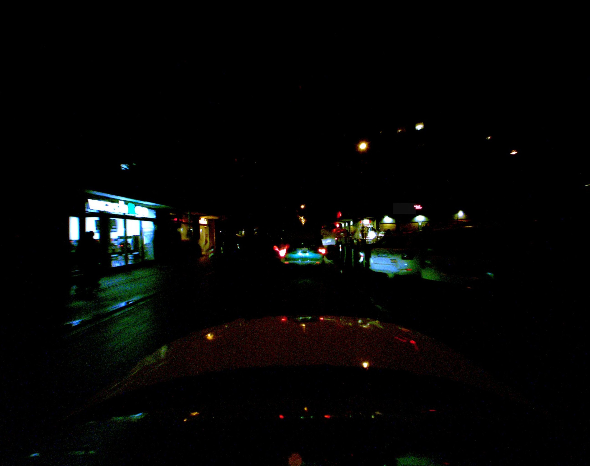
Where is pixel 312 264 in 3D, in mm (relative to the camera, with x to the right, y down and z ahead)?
(527, 1269, 8798)

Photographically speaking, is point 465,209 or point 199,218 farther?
point 465,209

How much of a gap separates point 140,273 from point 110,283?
1.96 metres

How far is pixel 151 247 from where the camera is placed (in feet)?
38.9

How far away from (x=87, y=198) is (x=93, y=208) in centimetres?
79

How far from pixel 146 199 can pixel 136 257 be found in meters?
2.92

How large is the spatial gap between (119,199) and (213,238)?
1082cm

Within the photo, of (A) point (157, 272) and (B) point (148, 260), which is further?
(B) point (148, 260)

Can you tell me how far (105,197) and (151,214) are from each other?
3520 mm

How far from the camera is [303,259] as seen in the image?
8722mm

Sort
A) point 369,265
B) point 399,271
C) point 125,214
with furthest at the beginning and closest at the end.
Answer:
point 125,214
point 369,265
point 399,271

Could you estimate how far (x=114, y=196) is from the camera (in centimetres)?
834

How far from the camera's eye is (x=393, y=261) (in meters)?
6.35

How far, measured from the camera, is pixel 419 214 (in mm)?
31578

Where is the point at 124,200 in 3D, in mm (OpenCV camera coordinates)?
(-7266, -1296, 9167)

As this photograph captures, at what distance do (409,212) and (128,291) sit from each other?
3172cm

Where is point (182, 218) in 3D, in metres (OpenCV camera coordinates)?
(-7.65, -0.88, 14.47)

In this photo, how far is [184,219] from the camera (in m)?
14.7

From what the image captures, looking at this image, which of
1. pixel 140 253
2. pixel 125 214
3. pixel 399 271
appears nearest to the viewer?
pixel 399 271

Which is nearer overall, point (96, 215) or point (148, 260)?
point (96, 215)

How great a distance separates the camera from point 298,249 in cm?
886

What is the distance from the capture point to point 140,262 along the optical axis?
35.1 feet

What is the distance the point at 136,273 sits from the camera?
29.0 feet
